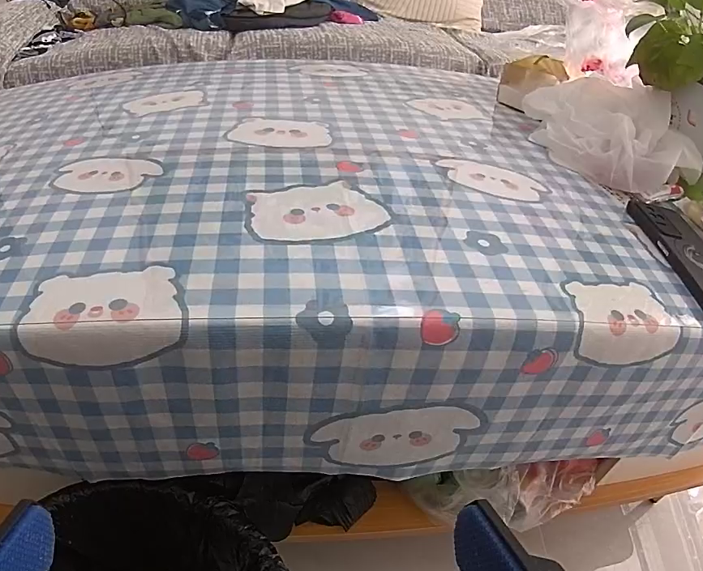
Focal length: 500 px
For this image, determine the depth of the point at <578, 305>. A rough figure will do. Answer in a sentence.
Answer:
That's 31 cm.
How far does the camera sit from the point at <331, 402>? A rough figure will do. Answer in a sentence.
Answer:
It's roughly 31 cm from the lens.
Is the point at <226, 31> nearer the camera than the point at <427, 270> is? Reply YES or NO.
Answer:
NO
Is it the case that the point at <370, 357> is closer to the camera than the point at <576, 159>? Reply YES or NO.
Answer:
YES
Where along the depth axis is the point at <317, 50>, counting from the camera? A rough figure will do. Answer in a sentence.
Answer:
I'd say 117 cm.
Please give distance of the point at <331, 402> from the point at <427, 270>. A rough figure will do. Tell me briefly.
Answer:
Somewhere around 10 cm.
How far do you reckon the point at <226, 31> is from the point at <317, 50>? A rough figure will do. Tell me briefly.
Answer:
Around 27 cm, point to point.
